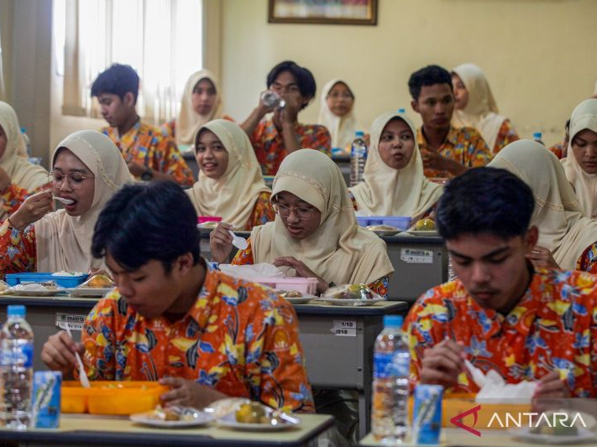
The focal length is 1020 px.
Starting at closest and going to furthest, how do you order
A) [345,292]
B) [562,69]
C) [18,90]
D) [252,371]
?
[252,371]
[345,292]
[18,90]
[562,69]

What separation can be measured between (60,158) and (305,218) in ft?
3.16

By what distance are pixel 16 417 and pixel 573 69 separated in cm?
888

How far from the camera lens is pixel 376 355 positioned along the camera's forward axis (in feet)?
6.06

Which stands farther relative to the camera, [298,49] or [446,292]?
[298,49]

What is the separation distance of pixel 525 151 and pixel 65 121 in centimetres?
424

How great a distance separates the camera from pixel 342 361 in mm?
3091

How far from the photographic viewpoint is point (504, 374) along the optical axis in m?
2.02

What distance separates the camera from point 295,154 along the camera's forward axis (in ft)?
12.6

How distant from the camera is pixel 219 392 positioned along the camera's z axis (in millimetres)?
2069

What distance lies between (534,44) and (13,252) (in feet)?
23.9

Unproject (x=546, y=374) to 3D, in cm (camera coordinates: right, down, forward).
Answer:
(49, 30, 200)

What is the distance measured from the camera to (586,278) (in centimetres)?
204

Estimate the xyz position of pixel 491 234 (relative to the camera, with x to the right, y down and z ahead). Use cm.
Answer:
(37, 2, 195)

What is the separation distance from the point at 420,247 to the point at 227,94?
6.46m

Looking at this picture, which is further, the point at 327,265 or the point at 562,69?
the point at 562,69

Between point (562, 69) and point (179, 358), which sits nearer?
point (179, 358)

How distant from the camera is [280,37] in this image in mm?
10251

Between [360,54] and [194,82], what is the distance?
2.98 meters

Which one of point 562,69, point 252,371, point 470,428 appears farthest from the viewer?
point 562,69

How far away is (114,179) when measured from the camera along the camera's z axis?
3.92 meters

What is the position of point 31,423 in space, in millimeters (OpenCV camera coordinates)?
(-484, 364, 1845)

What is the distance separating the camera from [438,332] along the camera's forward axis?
2.05m
